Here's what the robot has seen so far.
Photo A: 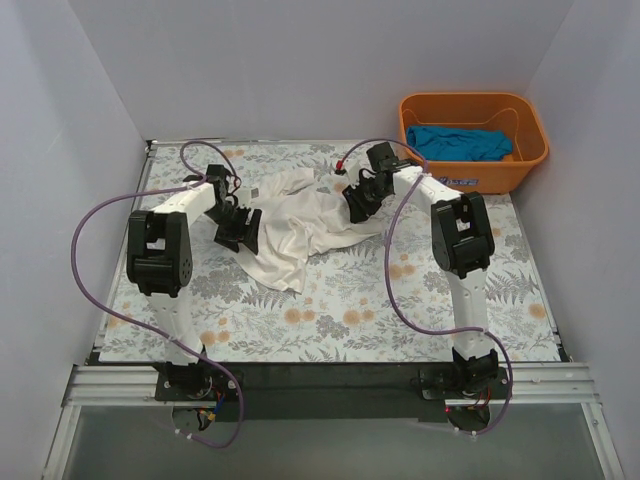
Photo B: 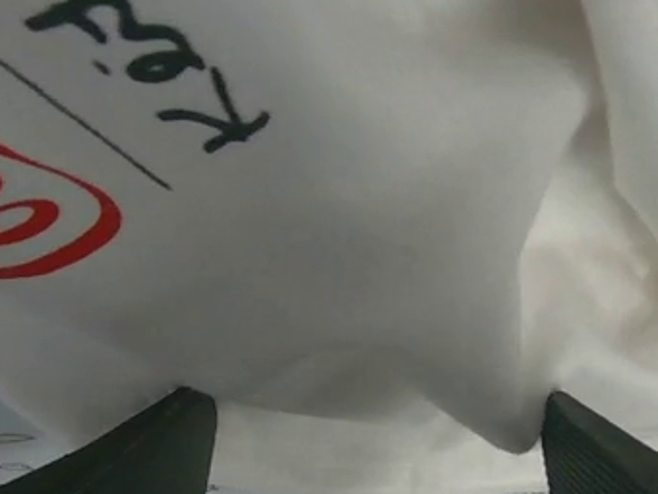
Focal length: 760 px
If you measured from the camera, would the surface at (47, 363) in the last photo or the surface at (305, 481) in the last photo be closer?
The closer one is the surface at (47, 363) in the last photo.
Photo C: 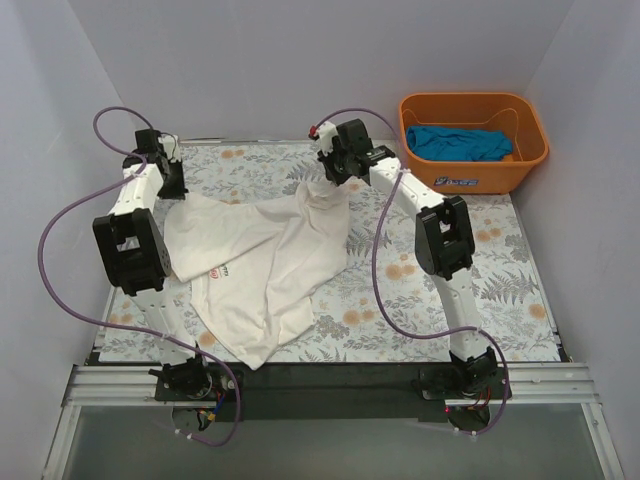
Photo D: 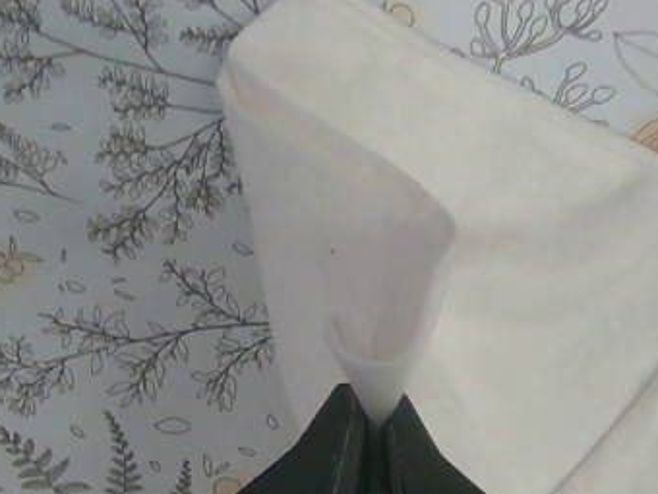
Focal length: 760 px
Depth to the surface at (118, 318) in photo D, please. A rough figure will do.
I'd estimate 22cm.
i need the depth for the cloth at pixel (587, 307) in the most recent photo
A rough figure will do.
The cloth at pixel (587, 307) in the most recent photo sits about 21cm away.
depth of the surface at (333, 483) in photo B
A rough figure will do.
Looks like 16cm.
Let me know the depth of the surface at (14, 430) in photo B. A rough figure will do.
That's 14cm.
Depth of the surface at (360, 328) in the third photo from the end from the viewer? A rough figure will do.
The surface at (360, 328) in the third photo from the end sits about 13cm away.
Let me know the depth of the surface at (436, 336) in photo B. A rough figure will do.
The depth is 13cm.
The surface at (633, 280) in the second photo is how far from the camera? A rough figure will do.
Around 15cm.
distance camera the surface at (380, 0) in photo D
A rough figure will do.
The camera is 20cm from the surface at (380, 0) in photo D.
